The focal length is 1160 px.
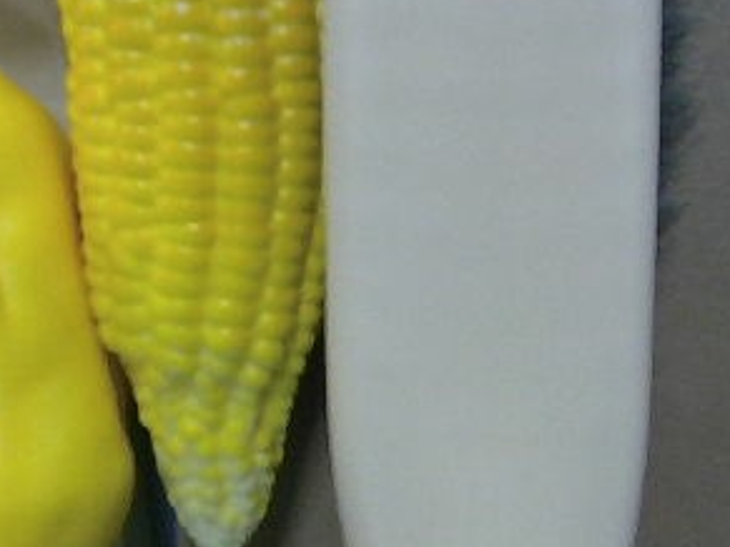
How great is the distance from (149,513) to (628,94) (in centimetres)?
13.2

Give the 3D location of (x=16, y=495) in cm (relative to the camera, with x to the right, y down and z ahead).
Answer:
(-5.1, 3.2, 17.1)

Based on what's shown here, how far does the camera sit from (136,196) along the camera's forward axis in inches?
6.61

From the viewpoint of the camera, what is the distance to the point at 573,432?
13.2 centimetres

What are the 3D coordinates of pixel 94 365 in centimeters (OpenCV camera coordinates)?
(-4.2, 1.4, 17.9)

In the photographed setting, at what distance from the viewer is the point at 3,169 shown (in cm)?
17.4

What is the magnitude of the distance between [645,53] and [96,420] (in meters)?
0.099

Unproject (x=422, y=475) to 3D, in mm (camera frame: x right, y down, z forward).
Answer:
(7, 23, 133)

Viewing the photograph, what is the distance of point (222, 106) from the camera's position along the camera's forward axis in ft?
0.529

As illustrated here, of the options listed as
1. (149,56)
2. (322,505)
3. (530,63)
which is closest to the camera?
(530,63)

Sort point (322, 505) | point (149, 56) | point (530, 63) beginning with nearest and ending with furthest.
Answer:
1. point (530, 63)
2. point (149, 56)
3. point (322, 505)

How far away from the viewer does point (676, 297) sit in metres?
0.187

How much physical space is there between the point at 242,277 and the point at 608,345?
2.29 inches

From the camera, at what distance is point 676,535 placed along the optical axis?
0.190 meters

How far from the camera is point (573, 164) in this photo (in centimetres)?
13.0

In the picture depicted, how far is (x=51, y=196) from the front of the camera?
0.178 metres

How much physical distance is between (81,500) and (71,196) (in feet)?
0.153

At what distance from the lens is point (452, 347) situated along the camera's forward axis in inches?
5.18

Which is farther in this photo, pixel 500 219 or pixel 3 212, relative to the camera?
pixel 3 212

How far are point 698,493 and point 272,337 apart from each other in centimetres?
7.5

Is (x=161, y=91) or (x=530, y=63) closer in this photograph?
(x=530, y=63)

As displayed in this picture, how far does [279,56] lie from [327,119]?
0.027 m

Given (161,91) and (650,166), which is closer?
(650,166)
